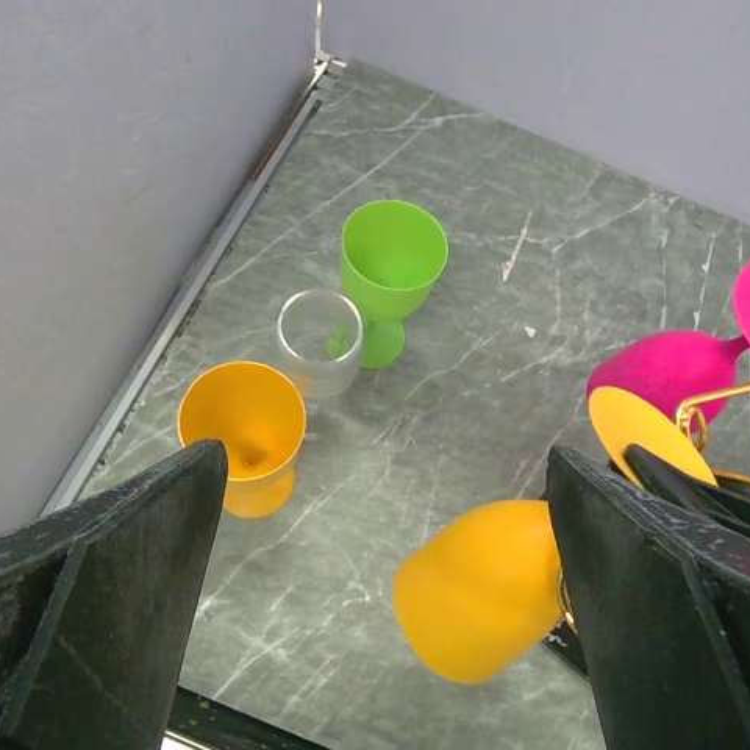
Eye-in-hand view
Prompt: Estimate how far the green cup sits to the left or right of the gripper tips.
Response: Left by 0.002 meters

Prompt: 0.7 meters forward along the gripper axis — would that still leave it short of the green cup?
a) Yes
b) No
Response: b

